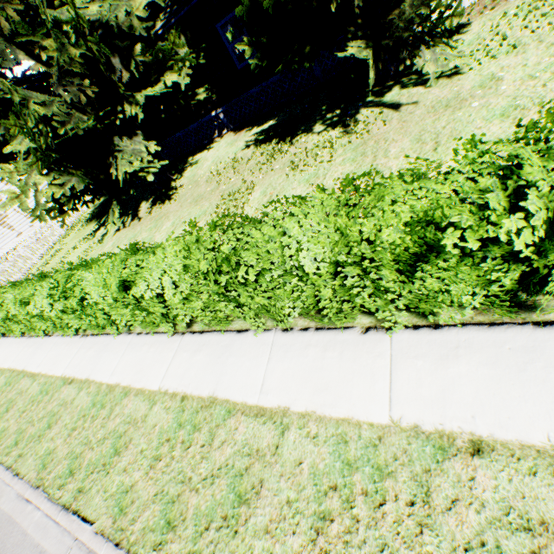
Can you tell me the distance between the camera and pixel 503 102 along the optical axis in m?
5.34

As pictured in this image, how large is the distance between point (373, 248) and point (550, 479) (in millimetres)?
2307

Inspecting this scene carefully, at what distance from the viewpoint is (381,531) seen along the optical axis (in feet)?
8.22

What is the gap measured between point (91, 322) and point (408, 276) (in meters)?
7.69

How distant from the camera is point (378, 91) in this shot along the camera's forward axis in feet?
27.5

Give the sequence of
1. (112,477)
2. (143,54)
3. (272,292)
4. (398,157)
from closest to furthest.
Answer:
(272,292), (112,477), (398,157), (143,54)

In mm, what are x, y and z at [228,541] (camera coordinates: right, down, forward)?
(-527, 2903, 3041)

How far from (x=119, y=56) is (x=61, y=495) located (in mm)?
11640

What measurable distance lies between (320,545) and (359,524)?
1.43ft

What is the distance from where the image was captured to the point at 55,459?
526cm

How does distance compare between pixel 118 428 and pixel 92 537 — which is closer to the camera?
pixel 92 537

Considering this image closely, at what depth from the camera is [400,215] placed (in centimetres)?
236

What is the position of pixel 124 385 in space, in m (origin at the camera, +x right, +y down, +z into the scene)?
(-3.09, 2.20, 5.61)

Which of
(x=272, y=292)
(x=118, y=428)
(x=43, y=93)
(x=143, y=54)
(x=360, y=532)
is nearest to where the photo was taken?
(x=360, y=532)

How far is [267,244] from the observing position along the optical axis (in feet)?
11.1

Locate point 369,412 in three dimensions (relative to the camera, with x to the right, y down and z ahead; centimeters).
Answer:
(105, 154, 314)

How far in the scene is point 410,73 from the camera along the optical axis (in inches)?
317

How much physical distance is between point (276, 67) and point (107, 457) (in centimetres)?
1026

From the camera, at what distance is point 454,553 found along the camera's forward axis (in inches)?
87.5

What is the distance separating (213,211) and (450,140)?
6.41 meters

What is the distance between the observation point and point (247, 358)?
4.48 m

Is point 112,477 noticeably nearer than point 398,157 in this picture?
Yes

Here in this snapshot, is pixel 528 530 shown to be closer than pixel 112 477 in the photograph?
Yes
